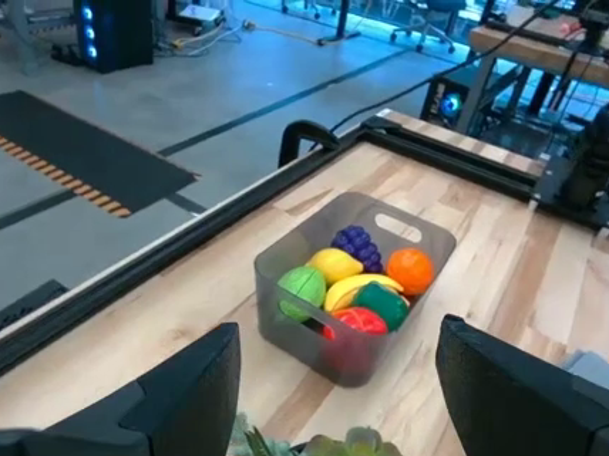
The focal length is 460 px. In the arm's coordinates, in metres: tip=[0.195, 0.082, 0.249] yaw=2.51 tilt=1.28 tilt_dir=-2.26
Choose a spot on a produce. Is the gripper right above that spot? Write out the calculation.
Produce: at (337, 264)
Spot straight below the gripper: below the picture
Error right in the picture: about 0.072 m
Error up in the picture: about 0.314 m
Picture right, in the arm's axes = (cos(yaw), sin(yaw)) = (cos(2.51), sin(2.51)) = (-0.807, 0.590)
Picture up, in the arm's axes = (-sin(yaw), cos(yaw)) = (-0.590, -0.807)
Move = error right * picture right + error up * picture up = 0.072 * (-0.807, 0.590) + 0.314 * (-0.590, -0.807) = (-0.243, -0.211) m
New position = tip + move = (0.195, 0.082) + (-0.243, -0.211) = (-0.048, -0.129) m
Distance to move = sqrt((-0.243)^2 + (-0.211)^2) = 0.322 m
Lined up (within 0.02 m)? 0.322 >= 0.02, so no
